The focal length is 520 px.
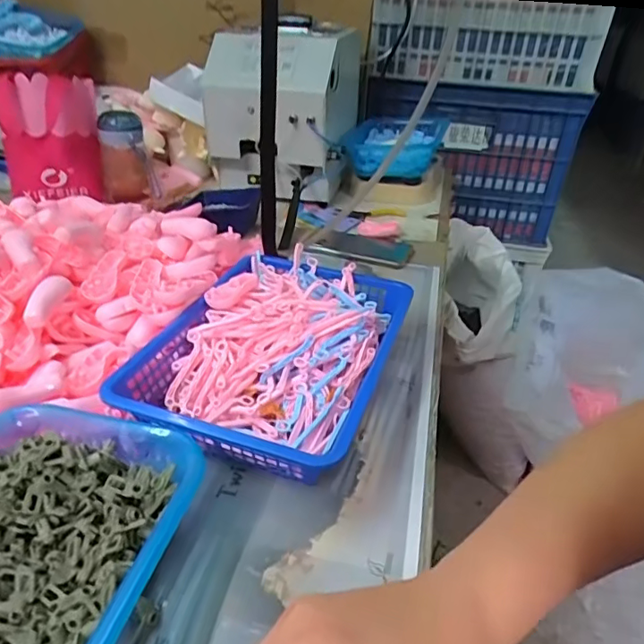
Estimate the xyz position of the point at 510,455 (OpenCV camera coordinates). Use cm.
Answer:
(47.1, 33.5, 130.6)

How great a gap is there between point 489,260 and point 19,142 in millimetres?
988

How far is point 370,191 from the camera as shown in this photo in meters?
0.966

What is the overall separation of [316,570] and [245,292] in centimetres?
29.5

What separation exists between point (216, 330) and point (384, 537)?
0.250 metres

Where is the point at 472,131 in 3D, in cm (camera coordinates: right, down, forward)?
(36.4, -45.9, 126.0)

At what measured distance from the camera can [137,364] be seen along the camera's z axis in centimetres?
46.8

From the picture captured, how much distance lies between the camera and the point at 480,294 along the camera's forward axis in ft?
4.485

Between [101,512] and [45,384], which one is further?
[45,384]

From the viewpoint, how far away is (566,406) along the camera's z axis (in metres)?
1.343

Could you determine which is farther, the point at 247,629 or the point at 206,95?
the point at 206,95

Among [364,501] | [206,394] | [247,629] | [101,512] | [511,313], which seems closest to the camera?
[247,629]

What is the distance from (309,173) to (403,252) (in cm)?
21.0

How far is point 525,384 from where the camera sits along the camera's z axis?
124.8cm

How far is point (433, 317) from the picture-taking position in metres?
0.748

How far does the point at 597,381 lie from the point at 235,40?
1099mm

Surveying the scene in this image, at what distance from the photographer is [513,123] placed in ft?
3.959

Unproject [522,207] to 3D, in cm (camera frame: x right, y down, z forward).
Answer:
(52.7, -30.2, 136.9)

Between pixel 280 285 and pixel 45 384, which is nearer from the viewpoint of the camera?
pixel 45 384

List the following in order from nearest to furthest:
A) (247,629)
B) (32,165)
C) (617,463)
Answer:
(617,463) < (247,629) < (32,165)

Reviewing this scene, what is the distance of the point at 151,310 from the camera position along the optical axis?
52.3cm

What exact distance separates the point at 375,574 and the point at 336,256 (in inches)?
19.32

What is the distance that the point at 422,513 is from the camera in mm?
418
